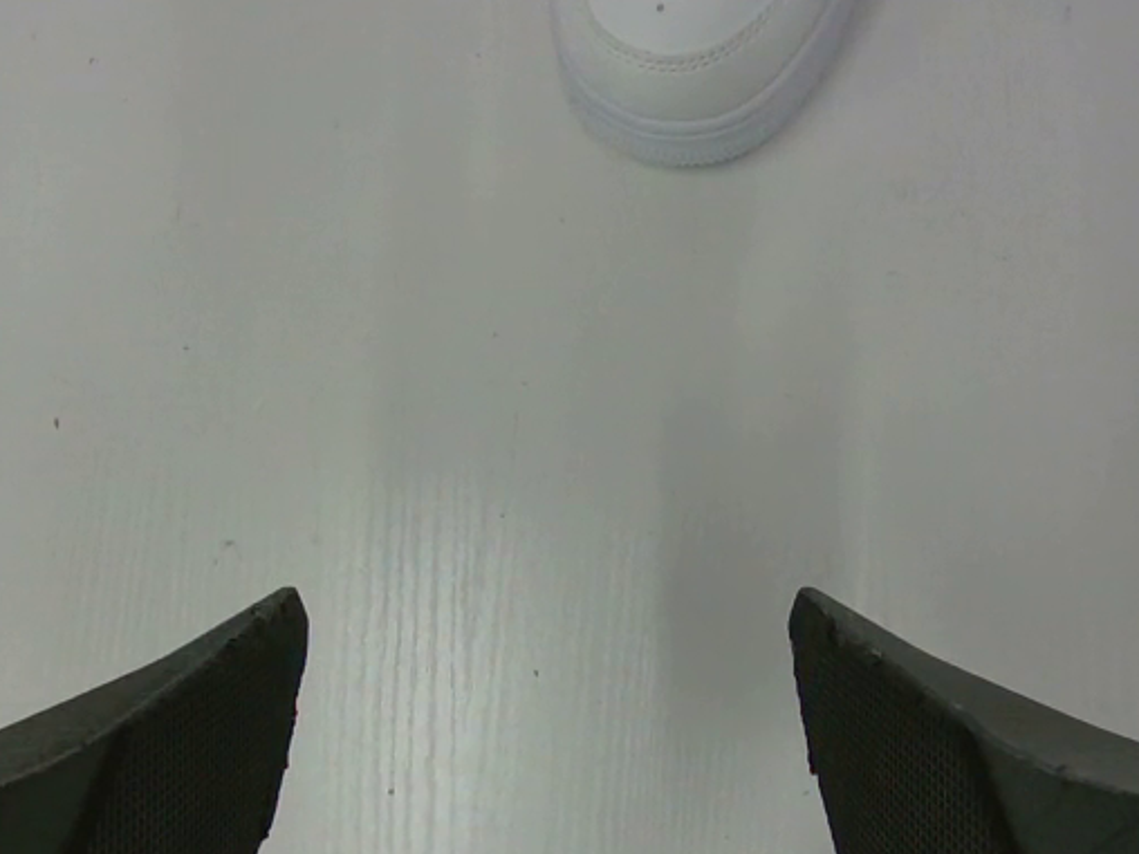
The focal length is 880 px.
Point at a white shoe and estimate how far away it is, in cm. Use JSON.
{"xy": [689, 48], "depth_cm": 22.9}
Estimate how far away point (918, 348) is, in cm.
25.7
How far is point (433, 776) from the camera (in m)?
0.273
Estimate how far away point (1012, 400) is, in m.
0.250
